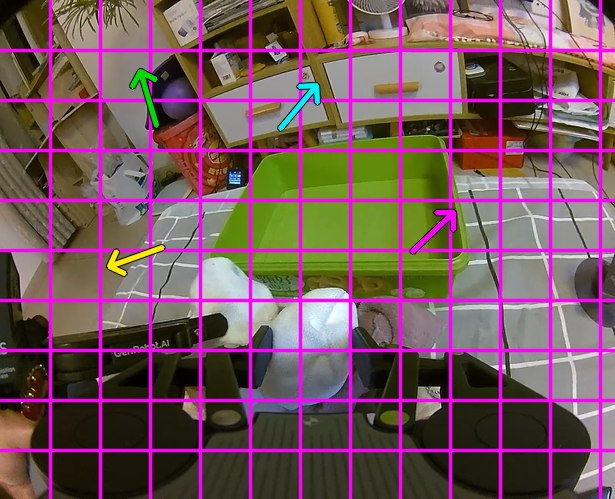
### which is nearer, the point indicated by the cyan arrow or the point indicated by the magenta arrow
The point indicated by the magenta arrow

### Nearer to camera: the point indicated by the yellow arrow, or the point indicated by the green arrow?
The point indicated by the green arrow

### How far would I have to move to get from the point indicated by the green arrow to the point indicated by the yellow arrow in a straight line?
97.6 cm

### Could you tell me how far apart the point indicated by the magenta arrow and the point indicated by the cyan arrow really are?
65.6 cm

